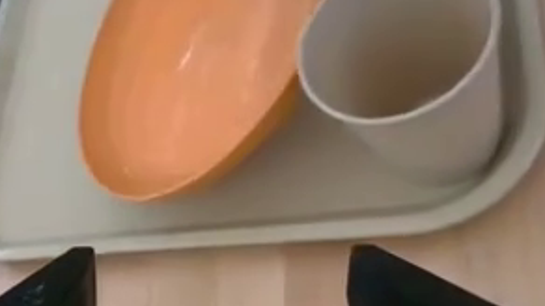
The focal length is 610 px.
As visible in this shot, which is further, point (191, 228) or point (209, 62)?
point (209, 62)

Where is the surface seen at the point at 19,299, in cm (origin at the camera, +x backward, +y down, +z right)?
(-7.7, 2.0, -3.4)

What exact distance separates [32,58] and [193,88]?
206mm

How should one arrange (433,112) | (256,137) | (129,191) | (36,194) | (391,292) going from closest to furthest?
(391,292), (433,112), (256,137), (129,191), (36,194)

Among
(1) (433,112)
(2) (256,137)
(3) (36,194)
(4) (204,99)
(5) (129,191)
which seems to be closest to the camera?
(1) (433,112)

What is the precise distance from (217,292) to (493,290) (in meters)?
0.155

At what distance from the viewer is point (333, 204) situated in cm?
36.0

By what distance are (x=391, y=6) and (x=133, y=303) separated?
0.247m

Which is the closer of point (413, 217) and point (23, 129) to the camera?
point (413, 217)

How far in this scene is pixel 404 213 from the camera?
0.327 metres

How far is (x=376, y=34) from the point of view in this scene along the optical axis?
0.307 m

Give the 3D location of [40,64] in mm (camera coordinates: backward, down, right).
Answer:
(-542, -84, -217)

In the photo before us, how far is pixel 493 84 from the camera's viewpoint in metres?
0.265

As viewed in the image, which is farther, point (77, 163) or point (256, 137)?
point (77, 163)

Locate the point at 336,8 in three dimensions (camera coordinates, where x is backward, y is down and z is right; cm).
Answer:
(-29.0, -6.6, 2.8)

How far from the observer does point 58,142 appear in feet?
1.606

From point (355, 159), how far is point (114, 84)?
20.0 cm

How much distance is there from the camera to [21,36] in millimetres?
569

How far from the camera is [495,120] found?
0.295 meters

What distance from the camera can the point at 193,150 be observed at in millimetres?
415

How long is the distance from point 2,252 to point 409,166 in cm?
31.7

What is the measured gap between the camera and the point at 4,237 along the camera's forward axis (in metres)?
0.474

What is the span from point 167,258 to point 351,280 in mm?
306
